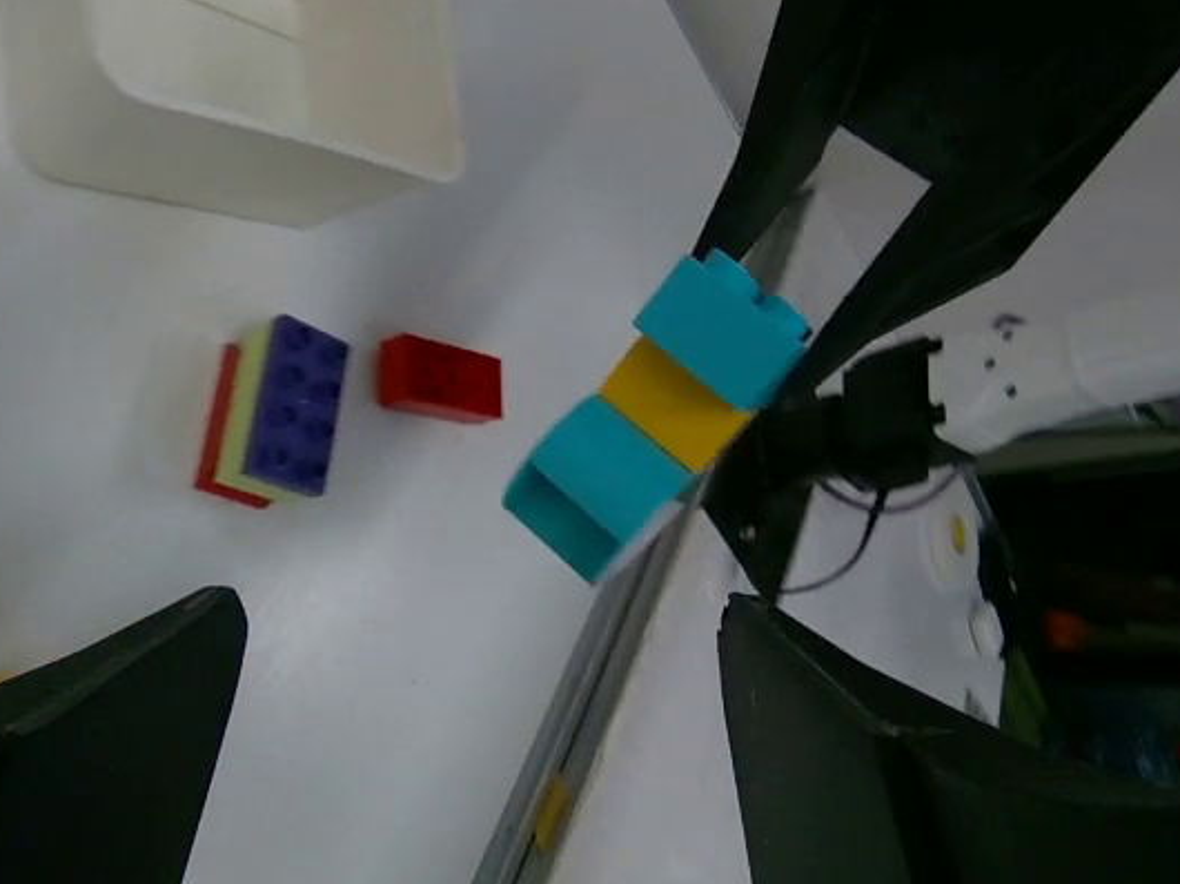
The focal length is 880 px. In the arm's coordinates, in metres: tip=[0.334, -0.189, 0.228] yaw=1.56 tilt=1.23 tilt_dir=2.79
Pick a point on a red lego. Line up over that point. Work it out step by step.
Red lego: at (428, 377)
Going straight down, the gripper lands at: (58, 658)
Offset right in the picture ~ 0.143 m
Offset up in the picture ~ 0.136 m
Picture right, in the arm's axes = (cos(yaw), sin(yaw)) = (cos(1.56), sin(1.56)) = (0.011, 1.000)
Picture up, in the arm's axes = (-sin(yaw), cos(yaw)) = (-1.000, 0.011)
Move = offset right * picture right + offset up * picture up = 0.143 * (0.011, 1.000) + 0.136 * (-1.000, 0.011) = (-0.134, 0.144) m
Goal = tip + move = (0.334, -0.189) + (-0.134, 0.144) = (0.200, -0.045) m
Distance to move = sqrt((-0.134)**2 + 0.144**2) = 0.197 m
Already lined up (within 0.02 m)? 0.197 >= 0.02, so no
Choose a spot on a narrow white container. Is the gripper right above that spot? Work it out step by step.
Narrow white container: at (290, 99)
Going straight down, the gripper lands at: (58, 658)
Offset right in the picture ~ 0.068 m
Offset up in the picture ~ 0.255 m
Picture right, in the arm's axes = (cos(yaw), sin(yaw)) = (cos(1.56), sin(1.56)) = (0.011, 1.000)
Picture up, in the arm's axes = (-sin(yaw), cos(yaw)) = (-1.000, 0.011)
Move = offset right * picture right + offset up * picture up = 0.068 * (0.011, 1.000) + 0.255 * (-1.000, 0.011) = (-0.254, 0.071) m
Goal = tip + move = (0.334, -0.189) + (-0.254, 0.071) = (0.080, -0.118) m
Distance to move = sqrt((-0.254)**2 + 0.071**2) = 0.264 m
Lined up (within 0.02 m)? 0.264 >= 0.02, so no
